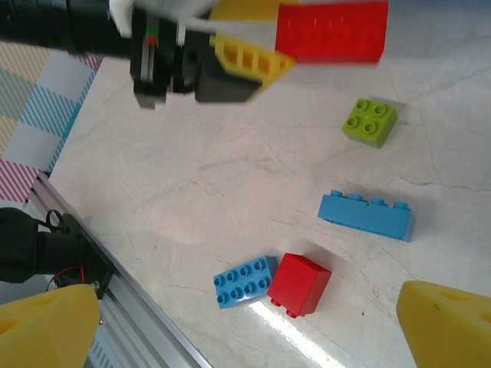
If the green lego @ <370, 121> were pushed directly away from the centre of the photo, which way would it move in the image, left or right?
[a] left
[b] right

b

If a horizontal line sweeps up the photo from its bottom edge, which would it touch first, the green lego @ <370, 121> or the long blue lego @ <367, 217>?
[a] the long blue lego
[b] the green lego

a

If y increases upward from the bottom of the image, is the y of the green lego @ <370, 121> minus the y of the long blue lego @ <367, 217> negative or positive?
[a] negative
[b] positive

b

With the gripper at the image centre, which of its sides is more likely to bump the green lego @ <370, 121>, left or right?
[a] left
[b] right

b

